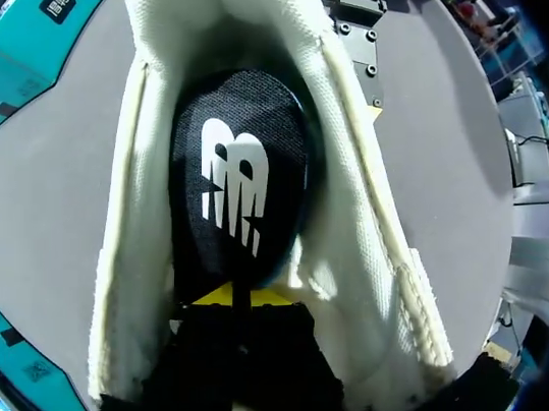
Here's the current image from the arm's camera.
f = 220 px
**Question:** Tell me how far into the scene the surface at column 427, row 220 sits, measured from the camera.
A) 14.3 centimeters B) 6.9 centimeters C) 3.3 centimeters
**Answer:** A

**Question:** Need depth of the surface at column 429, row 212 from the camera.
A) 14.3 centimeters B) 31.5 centimeters
**Answer:** A

**Question:** How far does the camera sit from the surface at column 83, row 275?
A) 27.2 centimeters B) 39.8 centimeters C) 12.7 centimeters D) 18.6 centimeters
**Answer:** C

**Question:** In this picture, how far from the camera is the surface at column 415, row 178?
A) 22.1 centimeters B) 9.3 centimeters C) 6.0 centimeters D) 14.3 centimeters
**Answer:** D

